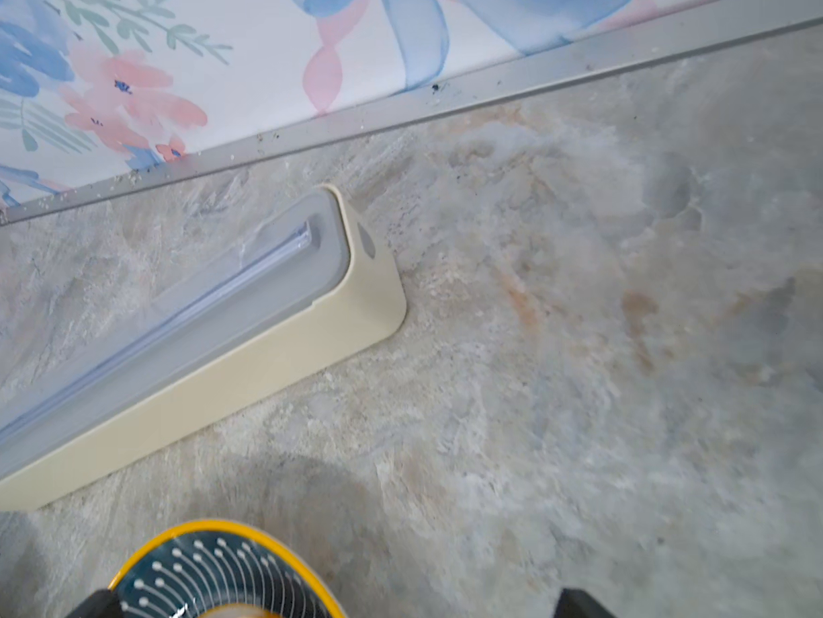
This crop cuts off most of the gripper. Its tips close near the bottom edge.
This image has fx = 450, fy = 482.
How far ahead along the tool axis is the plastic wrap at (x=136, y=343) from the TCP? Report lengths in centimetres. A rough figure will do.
15 cm
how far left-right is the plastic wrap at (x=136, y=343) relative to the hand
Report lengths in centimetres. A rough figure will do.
11 cm left
